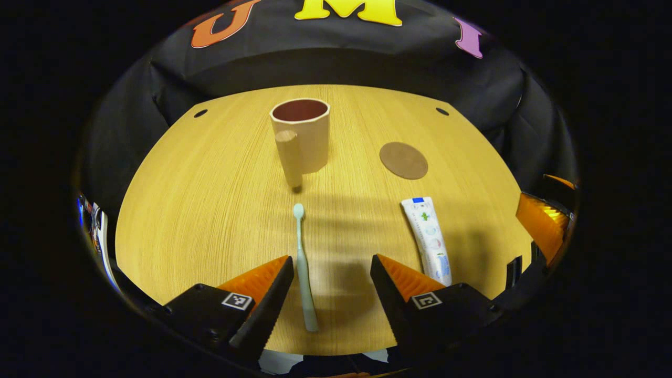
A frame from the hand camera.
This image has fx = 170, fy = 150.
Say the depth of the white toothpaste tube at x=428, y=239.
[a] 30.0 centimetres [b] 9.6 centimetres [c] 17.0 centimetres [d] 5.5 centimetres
[c] 17.0 centimetres
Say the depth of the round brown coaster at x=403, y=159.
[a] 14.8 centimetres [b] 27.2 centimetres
[b] 27.2 centimetres
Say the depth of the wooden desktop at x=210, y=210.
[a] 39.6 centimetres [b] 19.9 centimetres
[b] 19.9 centimetres
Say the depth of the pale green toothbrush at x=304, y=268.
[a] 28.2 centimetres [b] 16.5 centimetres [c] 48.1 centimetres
[b] 16.5 centimetres
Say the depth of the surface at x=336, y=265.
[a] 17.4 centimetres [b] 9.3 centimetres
[a] 17.4 centimetres
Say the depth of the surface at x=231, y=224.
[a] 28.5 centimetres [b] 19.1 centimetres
[b] 19.1 centimetres
